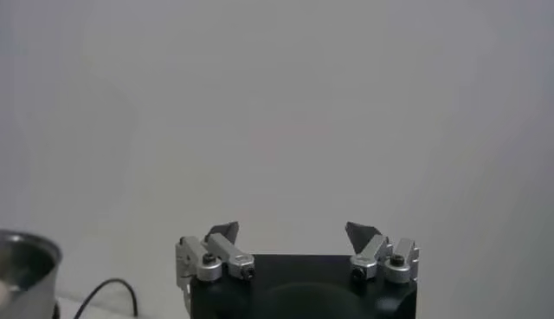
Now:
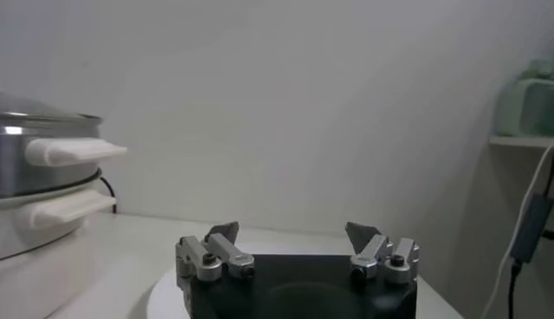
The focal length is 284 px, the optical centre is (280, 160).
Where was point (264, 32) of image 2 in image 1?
[303, 107]
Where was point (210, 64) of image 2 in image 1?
[237, 150]
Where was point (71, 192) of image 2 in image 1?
out of view
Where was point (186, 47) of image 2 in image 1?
[211, 130]
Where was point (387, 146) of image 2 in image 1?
[504, 274]
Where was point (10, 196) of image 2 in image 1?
out of view
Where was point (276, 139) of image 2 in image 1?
[321, 249]
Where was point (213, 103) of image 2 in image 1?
[240, 199]
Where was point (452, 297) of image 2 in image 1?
out of view
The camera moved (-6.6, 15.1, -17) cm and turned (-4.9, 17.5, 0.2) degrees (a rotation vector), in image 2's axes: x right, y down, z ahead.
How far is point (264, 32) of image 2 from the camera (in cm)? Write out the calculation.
Match in image 1: (303, 107)
Lens distortion: small
Without the rotation = (303, 107) rotated by (4.9, -17.5, -0.2) degrees = (214, 80)
Parallax in x = 214 − 264 = -50 px
Pixels from centre = 214 − 280 = -66 px
Depth = (focal length × move right − pixels from centre × move ahead) ÷ parallax = (284 × (-6.6) − (-66) × (-17)) ÷ (-50) = (-1874.4 − 1122) ÷ (-50) = -2996.4 ÷ (-50) = 59.9 cm
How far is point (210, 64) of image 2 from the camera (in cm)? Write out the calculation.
Match in image 1: (237, 150)
Lens distortion: small
Without the rotation = (237, 150) rotated by (4.9, -17.5, -0.2) degrees = (140, 123)
Parallax in x = 140 − 210 = -70 px
Pixels from centre = 140 − 280 = -140 px
Depth = (focal length × move right − pixels from centre × move ahead) ÷ parallax = (284 × (-6.6) − (-140) × (-17)) ÷ (-70) = (-1874.4 − 2380) ÷ (-70) = -4254.4 ÷ (-70) = 60.8 cm
